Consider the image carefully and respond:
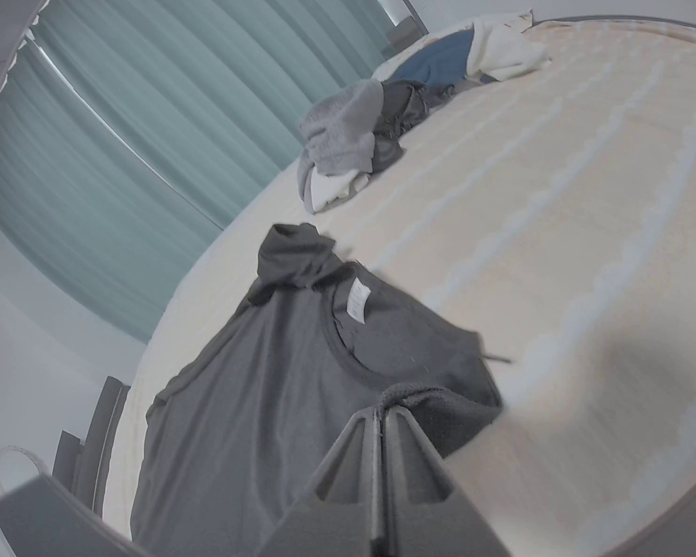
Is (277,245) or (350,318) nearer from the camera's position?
(350,318)

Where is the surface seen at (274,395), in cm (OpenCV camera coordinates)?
(-6.5, 10.0, 19.5)

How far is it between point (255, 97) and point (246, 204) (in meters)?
0.67

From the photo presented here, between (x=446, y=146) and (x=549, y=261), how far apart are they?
0.22 metres

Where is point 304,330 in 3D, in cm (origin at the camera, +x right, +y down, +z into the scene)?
(-4.1, 4.9, 22.6)

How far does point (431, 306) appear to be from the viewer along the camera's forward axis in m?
0.15

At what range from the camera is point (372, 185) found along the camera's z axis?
329mm

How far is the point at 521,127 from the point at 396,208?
16.9 cm

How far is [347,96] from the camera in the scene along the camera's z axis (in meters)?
0.35

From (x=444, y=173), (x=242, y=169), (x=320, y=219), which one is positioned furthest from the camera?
(x=242, y=169)

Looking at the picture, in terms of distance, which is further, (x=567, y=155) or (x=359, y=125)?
(x=359, y=125)

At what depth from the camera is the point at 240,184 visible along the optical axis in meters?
1.47

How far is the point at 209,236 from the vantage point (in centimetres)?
162.4

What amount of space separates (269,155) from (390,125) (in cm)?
126.8

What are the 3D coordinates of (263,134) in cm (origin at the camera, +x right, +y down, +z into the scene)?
(-52.3, -86.2, 132.2)

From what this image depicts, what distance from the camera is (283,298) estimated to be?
26.8 centimetres

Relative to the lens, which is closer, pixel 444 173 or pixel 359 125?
pixel 444 173

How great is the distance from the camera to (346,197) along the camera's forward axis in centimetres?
35.0

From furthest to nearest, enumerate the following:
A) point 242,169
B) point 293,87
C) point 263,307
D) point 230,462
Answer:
point 242,169, point 293,87, point 263,307, point 230,462

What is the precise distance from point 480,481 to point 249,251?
578 mm

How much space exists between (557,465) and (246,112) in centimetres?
171.1

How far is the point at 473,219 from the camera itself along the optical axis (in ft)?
0.56

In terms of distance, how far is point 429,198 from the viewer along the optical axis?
0.23 meters
